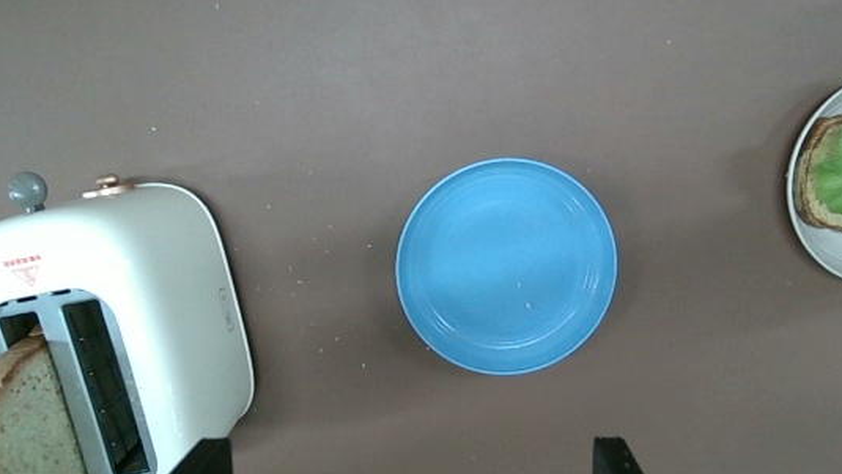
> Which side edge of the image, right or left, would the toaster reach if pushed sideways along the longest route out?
Right.
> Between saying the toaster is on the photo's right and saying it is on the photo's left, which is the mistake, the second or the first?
The first.
